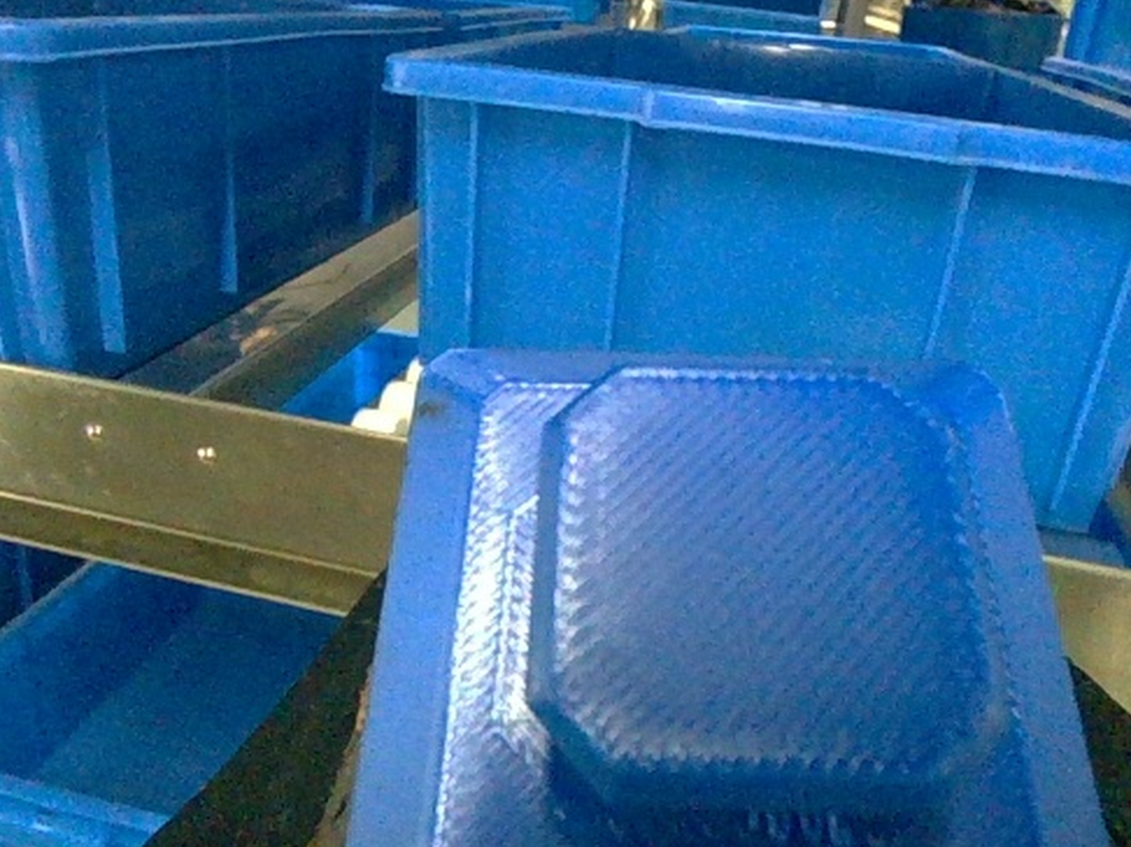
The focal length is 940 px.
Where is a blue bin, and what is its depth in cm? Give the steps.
Location: (587, 717)
Opposite edges: (382, 620), (1055, 620)
Apparent span = 1055 - 382 = 673 px
True span: about 4.7 cm
Depth = focal length * true span / apparent span = 940 * 4.7 / 673 = 6.6 cm
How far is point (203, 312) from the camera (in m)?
0.512
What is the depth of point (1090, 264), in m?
0.366
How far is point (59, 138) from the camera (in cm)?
40.0
